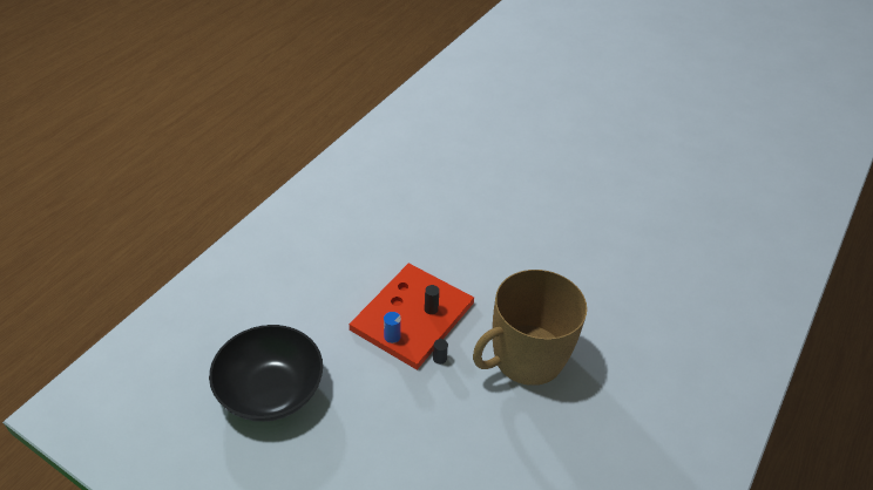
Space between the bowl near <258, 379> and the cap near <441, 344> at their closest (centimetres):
12.9
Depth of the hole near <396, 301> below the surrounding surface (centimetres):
0.8
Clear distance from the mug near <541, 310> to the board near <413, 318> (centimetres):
5.3
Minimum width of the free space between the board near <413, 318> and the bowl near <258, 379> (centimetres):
6.3
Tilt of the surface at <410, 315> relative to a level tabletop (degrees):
0
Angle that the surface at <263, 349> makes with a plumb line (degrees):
46
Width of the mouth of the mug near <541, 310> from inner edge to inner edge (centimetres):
9.6
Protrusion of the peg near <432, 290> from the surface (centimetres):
3.6
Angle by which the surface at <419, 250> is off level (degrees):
0
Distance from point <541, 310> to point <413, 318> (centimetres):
15.4
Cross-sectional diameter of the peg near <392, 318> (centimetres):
2.0
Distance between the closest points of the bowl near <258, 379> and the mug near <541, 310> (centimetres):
16.6
